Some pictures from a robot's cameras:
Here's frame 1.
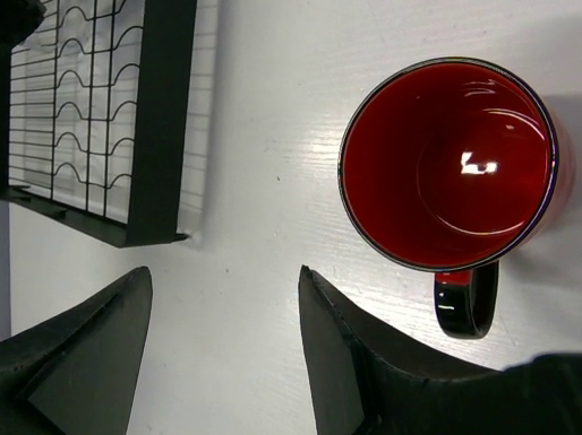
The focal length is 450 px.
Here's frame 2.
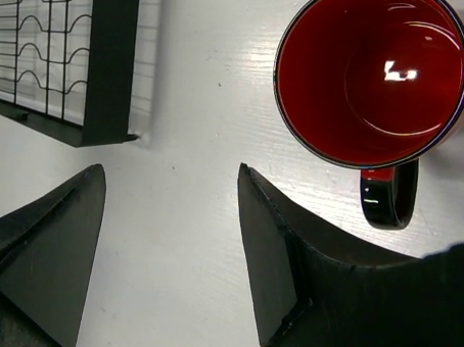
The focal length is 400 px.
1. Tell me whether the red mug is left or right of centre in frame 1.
right
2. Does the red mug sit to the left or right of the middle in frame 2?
right
